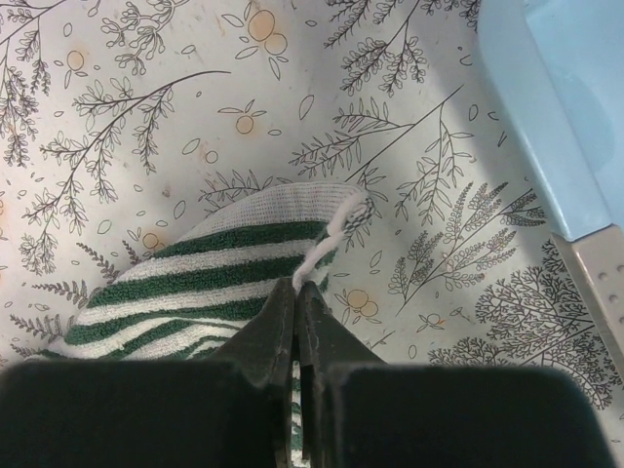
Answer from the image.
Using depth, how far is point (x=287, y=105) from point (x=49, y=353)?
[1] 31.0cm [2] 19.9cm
[2]
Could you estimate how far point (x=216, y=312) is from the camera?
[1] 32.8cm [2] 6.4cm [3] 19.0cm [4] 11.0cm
[3]
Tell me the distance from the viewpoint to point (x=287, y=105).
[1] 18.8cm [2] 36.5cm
[1]
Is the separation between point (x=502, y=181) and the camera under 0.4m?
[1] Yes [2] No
[1]
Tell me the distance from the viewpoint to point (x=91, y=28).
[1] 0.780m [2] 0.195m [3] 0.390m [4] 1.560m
[2]
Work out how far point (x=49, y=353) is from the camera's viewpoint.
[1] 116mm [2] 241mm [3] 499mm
[2]
